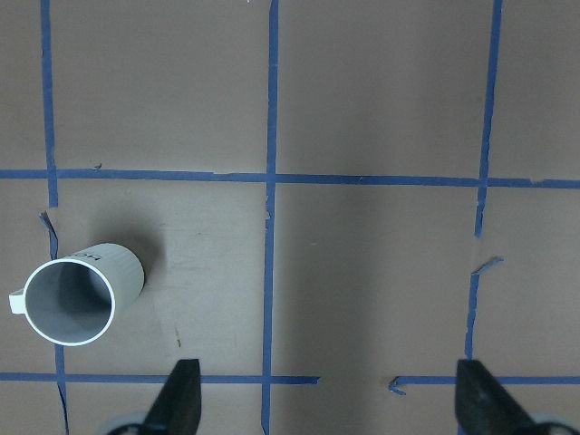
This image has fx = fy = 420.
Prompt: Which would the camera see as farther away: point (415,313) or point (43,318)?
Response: point (415,313)

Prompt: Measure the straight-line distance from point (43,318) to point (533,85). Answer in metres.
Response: about 0.561 m

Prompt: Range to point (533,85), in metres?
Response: about 0.464 m

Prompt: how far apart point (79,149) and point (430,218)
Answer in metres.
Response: about 0.397 m

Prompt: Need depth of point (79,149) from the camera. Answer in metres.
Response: about 0.458 m

